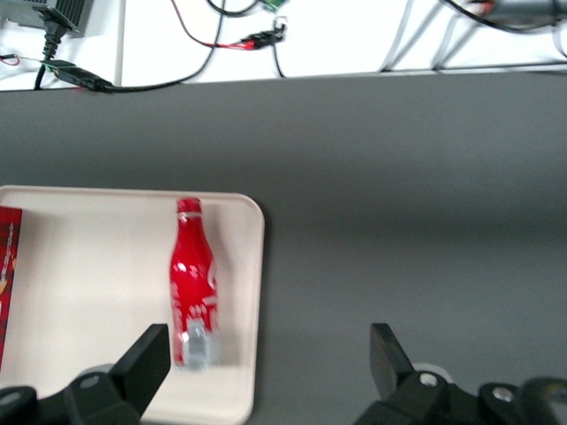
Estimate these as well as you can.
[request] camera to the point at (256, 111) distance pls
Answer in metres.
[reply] 0.432
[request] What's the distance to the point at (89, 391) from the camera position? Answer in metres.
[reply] 0.092
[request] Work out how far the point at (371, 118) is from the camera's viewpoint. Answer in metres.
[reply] 0.415
